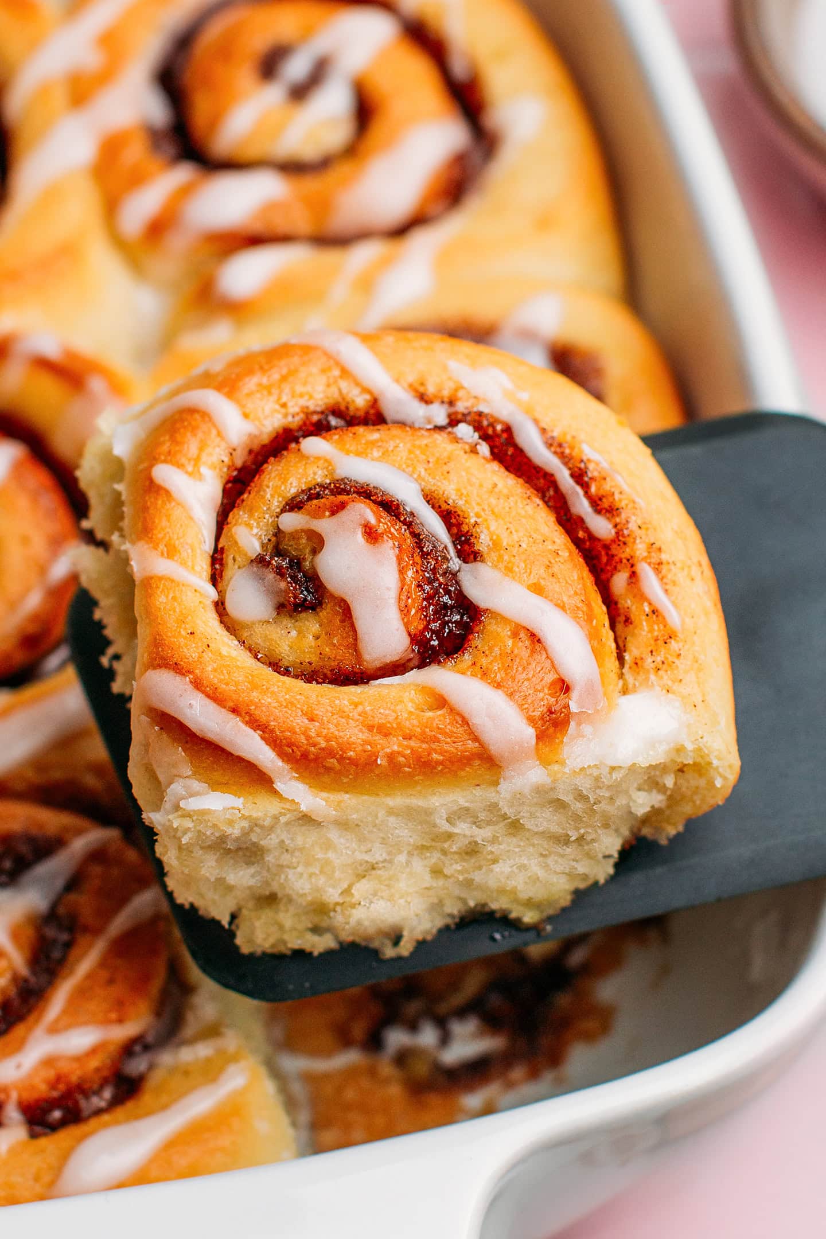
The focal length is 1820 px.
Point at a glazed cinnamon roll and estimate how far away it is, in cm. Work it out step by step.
Location: (399, 638)
Endpoints: (87, 455), (701, 811)
Apparent size = sqrt((701 - 87)**2 + (811 - 455)**2) = 710 px
True size ~ 9.3 cm
Depth = focal length * true size / apparent size = 1820 * 9.3 / 710 = 23.8 cm
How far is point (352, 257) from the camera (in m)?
0.334
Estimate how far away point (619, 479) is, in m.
0.246
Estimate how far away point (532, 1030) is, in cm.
30.9
